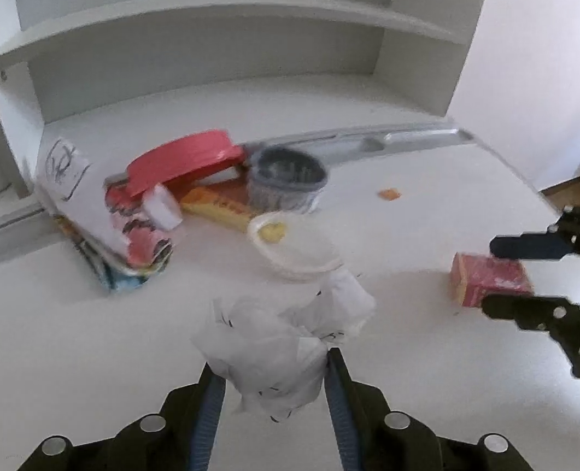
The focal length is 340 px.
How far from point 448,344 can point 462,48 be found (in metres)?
0.374

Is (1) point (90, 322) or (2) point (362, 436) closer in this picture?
(2) point (362, 436)

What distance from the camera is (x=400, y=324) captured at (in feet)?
0.538

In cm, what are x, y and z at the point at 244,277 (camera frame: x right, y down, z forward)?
(-2.4, 2.2, 17.4)

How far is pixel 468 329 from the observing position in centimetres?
16.6

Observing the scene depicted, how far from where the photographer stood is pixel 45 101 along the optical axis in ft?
0.945

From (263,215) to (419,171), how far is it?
153 millimetres

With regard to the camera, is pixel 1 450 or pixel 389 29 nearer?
pixel 1 450

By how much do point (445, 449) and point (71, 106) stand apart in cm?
43.2

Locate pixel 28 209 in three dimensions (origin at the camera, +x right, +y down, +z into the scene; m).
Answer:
(-0.189, -0.026, 0.191)

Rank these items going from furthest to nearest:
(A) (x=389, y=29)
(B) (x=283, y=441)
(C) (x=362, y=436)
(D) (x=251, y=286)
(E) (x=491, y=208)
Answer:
(A) (x=389, y=29) → (E) (x=491, y=208) → (D) (x=251, y=286) → (B) (x=283, y=441) → (C) (x=362, y=436)

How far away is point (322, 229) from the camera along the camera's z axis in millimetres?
207

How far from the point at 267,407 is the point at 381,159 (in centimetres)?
23.4

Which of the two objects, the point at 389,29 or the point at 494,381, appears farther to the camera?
the point at 389,29

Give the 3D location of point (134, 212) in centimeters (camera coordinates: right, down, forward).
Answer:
(-9.6, -1.6, 19.3)

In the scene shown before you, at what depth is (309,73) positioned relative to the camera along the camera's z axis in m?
0.440

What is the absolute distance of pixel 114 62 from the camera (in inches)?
12.12

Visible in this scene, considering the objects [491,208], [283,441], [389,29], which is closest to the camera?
[283,441]

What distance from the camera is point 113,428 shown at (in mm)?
108

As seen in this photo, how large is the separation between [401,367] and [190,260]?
4.83 inches

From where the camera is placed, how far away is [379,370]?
0.144m

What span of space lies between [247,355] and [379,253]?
12.2 cm

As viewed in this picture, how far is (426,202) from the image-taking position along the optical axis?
24.6 cm
